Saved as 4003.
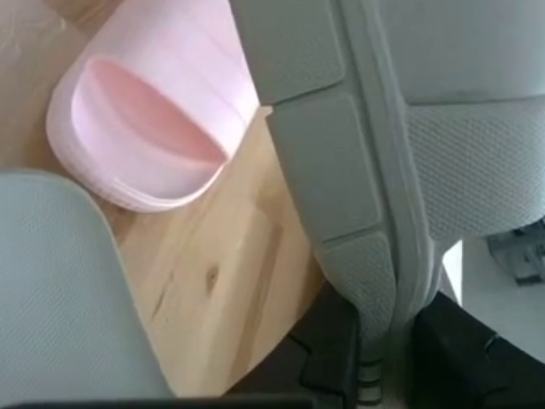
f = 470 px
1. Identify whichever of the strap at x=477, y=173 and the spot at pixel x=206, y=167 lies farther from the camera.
spot at pixel x=206, y=167
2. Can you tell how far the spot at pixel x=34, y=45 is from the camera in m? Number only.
0.261
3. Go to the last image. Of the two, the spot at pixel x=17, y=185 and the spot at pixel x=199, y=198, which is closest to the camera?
spot at pixel x=17, y=185
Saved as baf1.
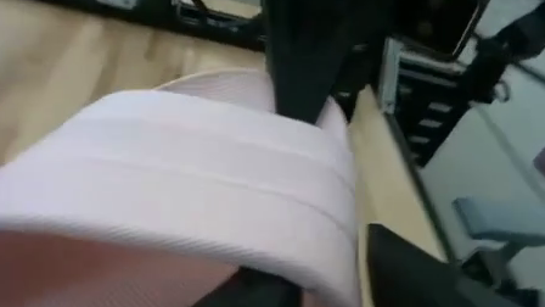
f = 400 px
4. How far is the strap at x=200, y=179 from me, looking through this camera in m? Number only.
0.089
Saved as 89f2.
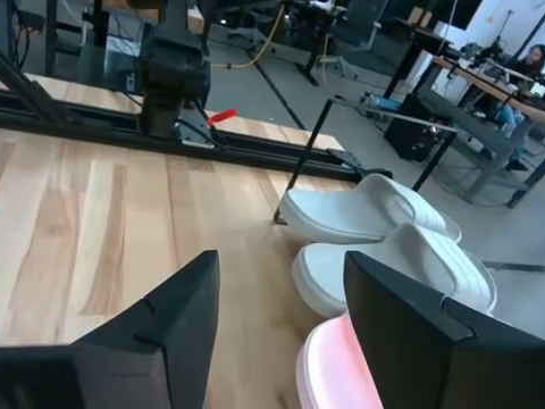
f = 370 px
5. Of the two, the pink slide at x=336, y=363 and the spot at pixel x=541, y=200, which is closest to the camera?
pink slide at x=336, y=363
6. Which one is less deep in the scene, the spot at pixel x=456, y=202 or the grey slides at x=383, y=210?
grey slides at x=383, y=210
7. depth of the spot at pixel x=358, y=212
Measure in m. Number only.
0.451
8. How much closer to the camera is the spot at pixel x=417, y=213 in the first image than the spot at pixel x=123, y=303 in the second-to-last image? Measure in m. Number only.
0.050
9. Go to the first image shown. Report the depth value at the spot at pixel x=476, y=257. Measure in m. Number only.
2.746
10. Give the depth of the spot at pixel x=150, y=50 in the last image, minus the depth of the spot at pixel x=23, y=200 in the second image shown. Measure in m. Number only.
0.380
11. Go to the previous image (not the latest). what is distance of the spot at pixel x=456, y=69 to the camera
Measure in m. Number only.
0.722
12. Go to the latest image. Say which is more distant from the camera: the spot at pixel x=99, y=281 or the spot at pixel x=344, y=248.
spot at pixel x=344, y=248
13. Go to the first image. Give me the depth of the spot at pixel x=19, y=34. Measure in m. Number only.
0.258
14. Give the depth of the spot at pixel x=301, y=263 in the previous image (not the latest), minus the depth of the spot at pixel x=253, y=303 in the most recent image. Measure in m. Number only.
-0.298
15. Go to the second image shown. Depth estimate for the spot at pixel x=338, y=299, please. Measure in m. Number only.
0.079
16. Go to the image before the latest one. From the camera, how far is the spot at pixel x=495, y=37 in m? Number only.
0.674
